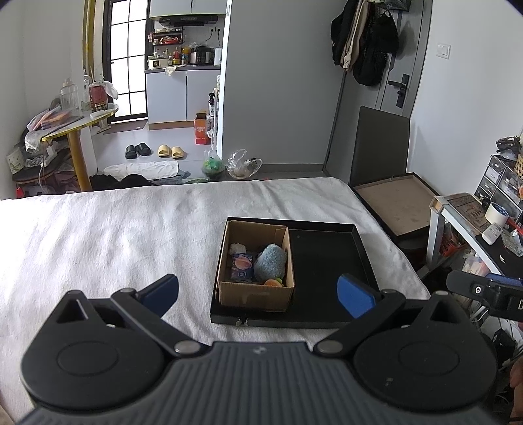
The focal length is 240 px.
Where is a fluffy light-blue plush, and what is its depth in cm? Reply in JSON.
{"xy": [269, 266], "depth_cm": 49.5}
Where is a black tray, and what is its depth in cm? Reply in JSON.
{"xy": [326, 250], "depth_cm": 65.0}
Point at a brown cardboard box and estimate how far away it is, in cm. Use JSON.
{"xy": [253, 235], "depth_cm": 58.7}
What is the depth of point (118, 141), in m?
2.208
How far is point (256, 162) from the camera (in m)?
1.719
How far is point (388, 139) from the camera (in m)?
0.971
